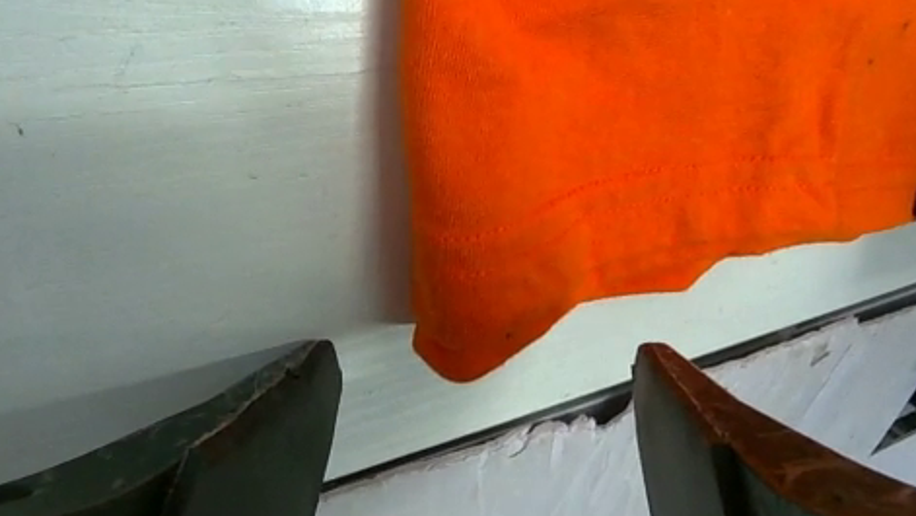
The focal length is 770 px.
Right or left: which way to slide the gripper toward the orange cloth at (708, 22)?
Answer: right
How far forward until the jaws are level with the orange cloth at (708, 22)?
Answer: 58 millimeters
